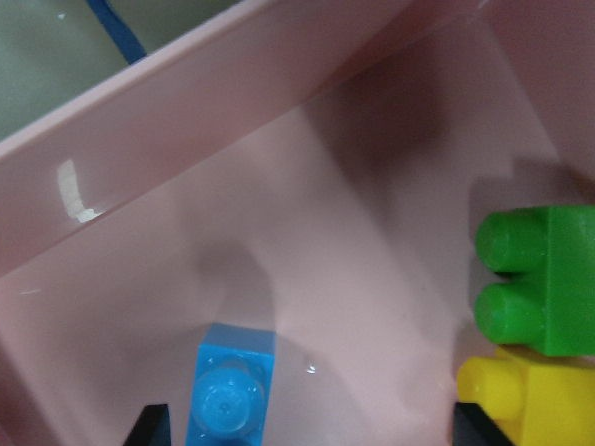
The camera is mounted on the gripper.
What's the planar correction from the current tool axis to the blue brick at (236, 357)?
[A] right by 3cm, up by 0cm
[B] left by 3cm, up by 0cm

B

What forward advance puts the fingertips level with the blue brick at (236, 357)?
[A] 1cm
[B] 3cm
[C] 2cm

B

